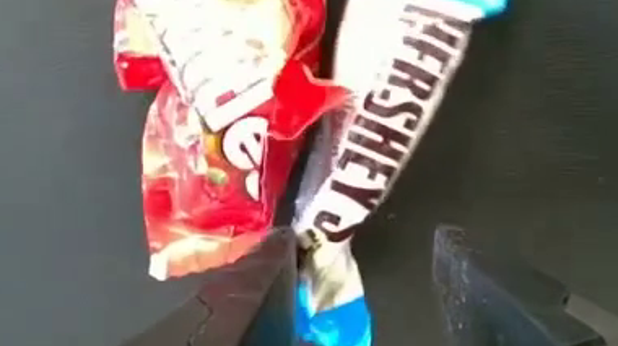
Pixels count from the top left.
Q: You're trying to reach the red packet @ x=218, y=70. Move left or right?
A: left
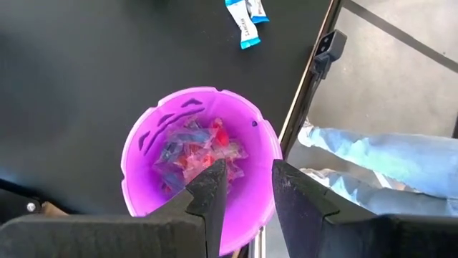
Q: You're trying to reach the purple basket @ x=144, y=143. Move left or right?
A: left
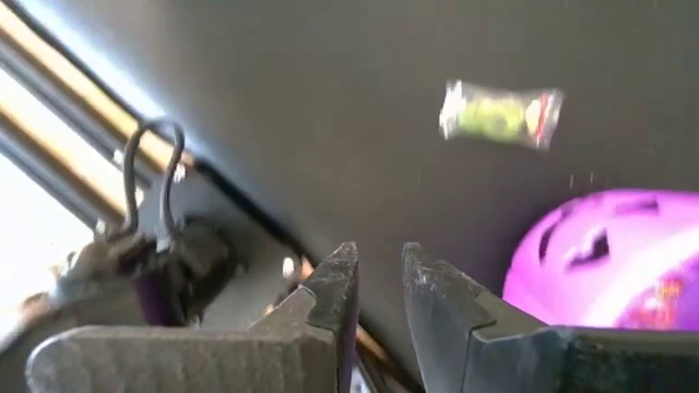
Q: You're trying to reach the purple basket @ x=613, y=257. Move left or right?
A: right
